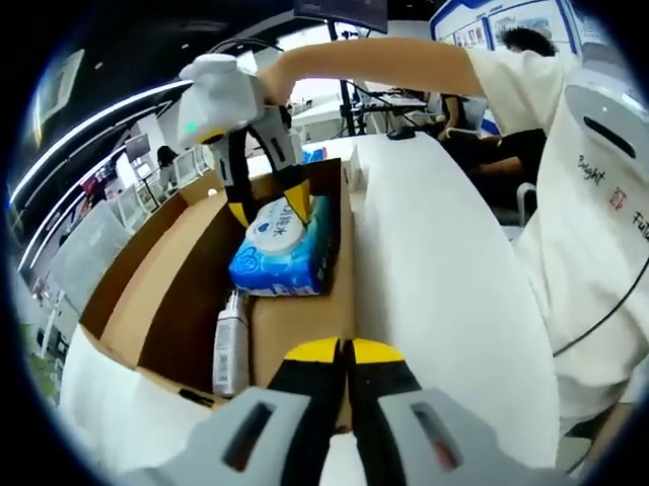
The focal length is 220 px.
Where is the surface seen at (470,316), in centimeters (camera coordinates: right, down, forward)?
(12.5, 6.7, 17.0)

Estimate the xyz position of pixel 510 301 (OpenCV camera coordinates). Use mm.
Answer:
(179, 57, 165)

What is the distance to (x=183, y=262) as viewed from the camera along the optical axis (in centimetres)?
16.4

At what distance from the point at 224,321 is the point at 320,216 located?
0.512ft

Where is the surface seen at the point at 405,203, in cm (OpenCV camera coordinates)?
(10.6, -7.1, 32.8)

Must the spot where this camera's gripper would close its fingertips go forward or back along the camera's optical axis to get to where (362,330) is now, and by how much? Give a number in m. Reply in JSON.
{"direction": "forward", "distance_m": 0.063}

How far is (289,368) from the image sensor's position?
0.077 metres

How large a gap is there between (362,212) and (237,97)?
0.245m

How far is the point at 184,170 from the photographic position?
2085 mm

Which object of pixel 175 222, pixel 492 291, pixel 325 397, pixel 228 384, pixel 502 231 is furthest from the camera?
pixel 175 222

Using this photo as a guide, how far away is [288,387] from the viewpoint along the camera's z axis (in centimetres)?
6.4

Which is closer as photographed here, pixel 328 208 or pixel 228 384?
pixel 228 384

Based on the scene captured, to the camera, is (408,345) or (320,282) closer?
(408,345)

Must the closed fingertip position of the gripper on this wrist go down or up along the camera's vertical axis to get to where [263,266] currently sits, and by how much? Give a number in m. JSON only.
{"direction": "up", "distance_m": 0.031}

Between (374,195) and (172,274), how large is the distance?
0.321m

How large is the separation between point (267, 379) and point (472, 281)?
226 mm

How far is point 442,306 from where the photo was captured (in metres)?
0.186

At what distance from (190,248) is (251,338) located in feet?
0.368

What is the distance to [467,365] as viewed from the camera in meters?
0.137

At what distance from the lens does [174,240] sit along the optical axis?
21.8 centimetres

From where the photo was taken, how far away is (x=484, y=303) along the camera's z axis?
0.174 m

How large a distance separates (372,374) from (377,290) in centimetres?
14.9

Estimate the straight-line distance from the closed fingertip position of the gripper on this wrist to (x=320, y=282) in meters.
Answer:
0.091

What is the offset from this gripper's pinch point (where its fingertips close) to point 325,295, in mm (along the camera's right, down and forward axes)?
(-12, -1, 92)

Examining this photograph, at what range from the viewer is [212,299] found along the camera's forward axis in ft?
0.636

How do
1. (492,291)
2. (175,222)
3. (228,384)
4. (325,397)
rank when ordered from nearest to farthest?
(325,397), (228,384), (492,291), (175,222)
